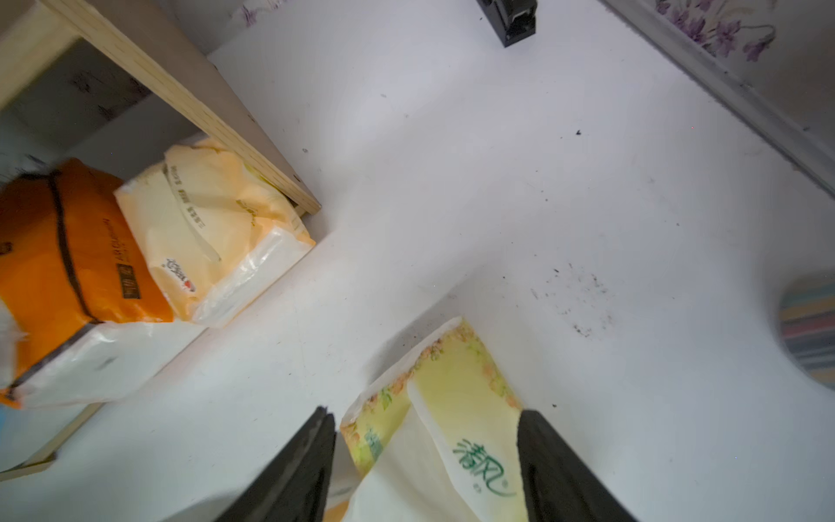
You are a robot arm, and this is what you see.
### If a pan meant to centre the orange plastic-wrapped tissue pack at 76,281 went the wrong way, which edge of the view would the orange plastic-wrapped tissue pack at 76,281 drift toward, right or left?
left

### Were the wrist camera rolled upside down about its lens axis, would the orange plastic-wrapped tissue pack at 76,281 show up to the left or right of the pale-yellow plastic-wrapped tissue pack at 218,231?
right

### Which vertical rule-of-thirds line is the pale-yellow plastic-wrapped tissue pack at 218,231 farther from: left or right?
right

